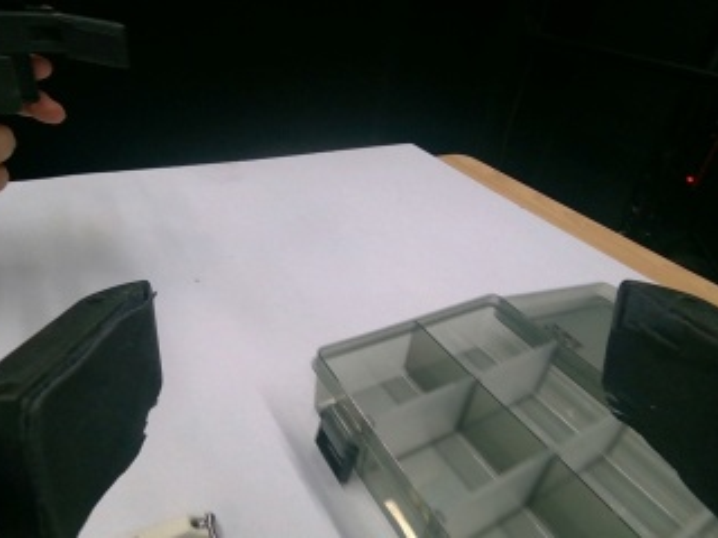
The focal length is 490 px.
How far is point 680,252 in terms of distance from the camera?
190.3 cm

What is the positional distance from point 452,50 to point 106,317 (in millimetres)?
1408

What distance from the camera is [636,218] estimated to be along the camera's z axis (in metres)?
1.741

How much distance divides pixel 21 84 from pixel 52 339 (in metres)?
0.293

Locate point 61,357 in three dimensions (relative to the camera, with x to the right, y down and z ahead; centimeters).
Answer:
(-3.8, 1.1, 6.0)

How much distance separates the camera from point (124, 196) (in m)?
0.441

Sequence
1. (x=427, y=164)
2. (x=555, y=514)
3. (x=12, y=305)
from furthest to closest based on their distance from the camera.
(x=427, y=164), (x=12, y=305), (x=555, y=514)

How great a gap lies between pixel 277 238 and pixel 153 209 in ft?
0.386

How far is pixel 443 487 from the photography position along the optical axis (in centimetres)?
23.7

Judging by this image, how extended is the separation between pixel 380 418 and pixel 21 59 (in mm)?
285

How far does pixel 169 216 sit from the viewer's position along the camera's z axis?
0.421 meters

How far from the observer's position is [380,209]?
0.488 m

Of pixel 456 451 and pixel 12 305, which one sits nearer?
pixel 456 451

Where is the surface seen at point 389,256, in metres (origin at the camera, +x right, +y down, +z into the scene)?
(0.025, -0.010, 0.415)

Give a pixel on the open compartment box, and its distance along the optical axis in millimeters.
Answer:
(490, 413), 241 millimeters

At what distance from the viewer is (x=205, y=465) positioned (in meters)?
0.229

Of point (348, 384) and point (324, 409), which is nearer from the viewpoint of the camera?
point (324, 409)

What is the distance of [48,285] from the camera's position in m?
0.322
